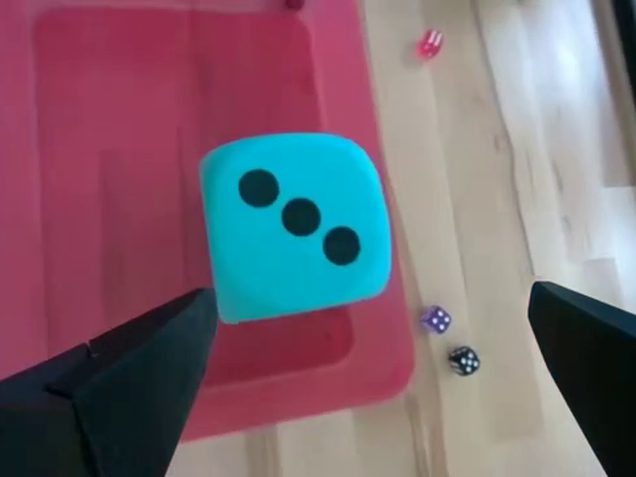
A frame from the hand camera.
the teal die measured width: 7.8 centimetres
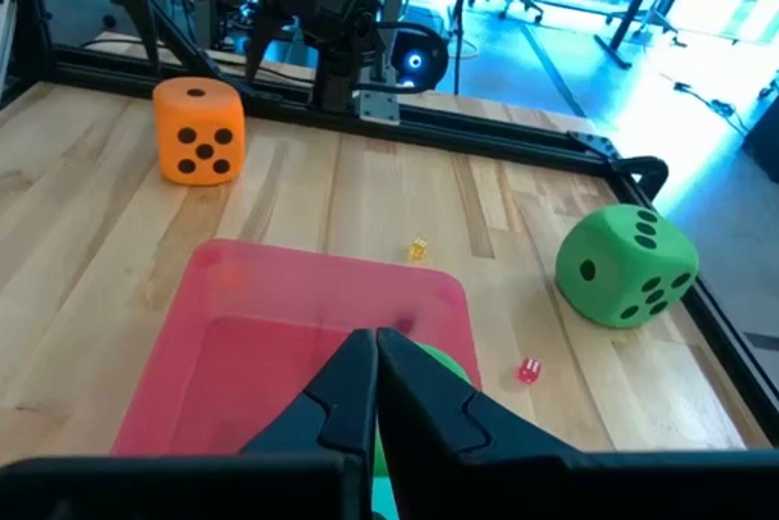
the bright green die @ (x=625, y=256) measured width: 10.4 centimetres
